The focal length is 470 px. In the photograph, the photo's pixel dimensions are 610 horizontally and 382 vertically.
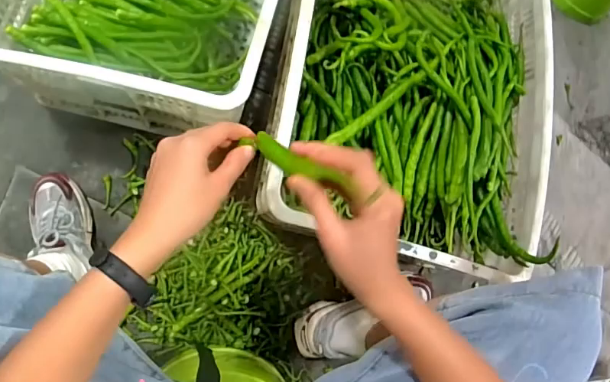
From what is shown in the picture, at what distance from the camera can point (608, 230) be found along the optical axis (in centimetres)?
96.7

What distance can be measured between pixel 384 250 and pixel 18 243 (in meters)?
0.67

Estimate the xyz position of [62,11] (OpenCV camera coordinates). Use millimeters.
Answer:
(-295, -249, 523)

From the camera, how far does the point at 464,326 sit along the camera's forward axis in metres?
0.45

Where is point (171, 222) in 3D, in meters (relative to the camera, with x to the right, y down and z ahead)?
(-0.099, 0.022, 0.338)

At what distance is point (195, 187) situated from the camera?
0.35m

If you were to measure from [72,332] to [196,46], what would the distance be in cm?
47.2

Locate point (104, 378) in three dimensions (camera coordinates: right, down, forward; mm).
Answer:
(-176, 166, 368)

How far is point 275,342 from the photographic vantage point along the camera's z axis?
76.1cm

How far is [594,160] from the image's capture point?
0.97 m

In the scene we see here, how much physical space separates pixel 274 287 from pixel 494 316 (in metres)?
0.41

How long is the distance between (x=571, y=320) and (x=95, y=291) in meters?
0.44

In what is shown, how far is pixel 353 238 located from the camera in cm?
35.1

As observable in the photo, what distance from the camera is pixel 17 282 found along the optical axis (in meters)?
0.34

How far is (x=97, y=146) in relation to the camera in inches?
29.88

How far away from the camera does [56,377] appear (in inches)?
10.97
